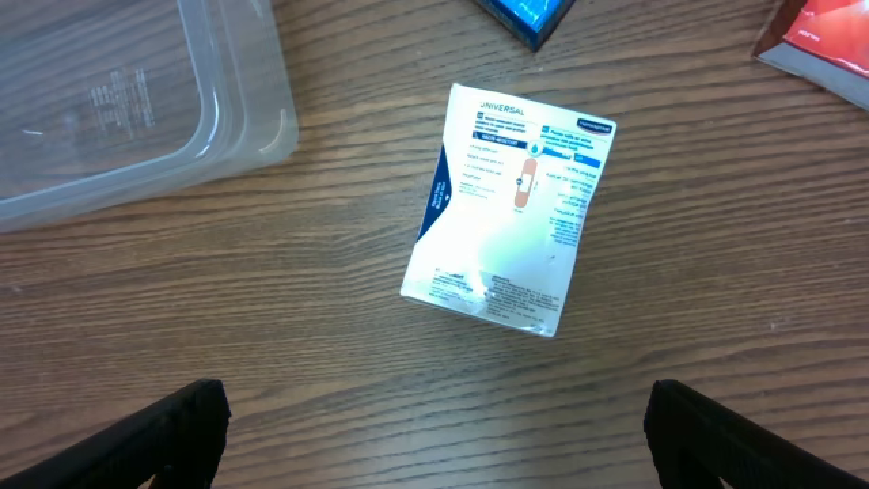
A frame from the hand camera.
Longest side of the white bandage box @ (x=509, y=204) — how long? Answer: Estimated 10.6 centimetres.
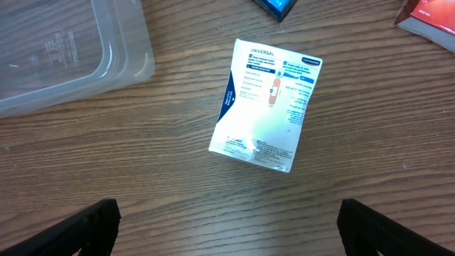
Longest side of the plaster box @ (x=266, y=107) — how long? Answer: Estimated 10.6 centimetres.
